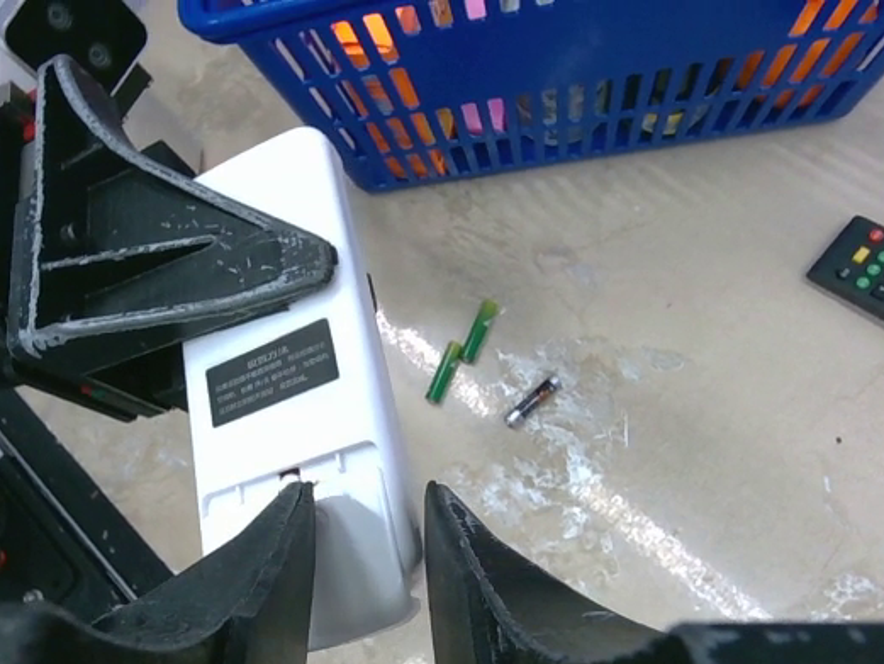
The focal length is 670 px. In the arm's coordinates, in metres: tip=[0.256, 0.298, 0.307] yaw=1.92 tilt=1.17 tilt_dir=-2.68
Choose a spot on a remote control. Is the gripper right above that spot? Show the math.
Remote control: at (862, 267)
Spot straight below the gripper: (370, 498)
Gap right in the picture ≈ 0.227 m
Gap up in the picture ≈ 0.170 m
Picture right, in the arm's axes = (cos(yaw), sin(yaw)) = (cos(1.92), sin(1.92)) = (-0.342, 0.940)
Picture up, in the arm's axes = (-sin(yaw), cos(yaw)) = (-0.940, -0.342)
Move = gap right × picture right + gap up × picture up = 0.227 × (-0.342, 0.940) + 0.170 × (-0.940, -0.342) = (-0.237, 0.155) m
New position = tip + move = (0.256, 0.298) + (-0.237, 0.155) = (0.019, 0.453) m
Length of the move = √((-0.237)² + 0.155²) = 0.283 m
Lined up (within 0.02 m)? 0.283 ≥ 0.02, so no
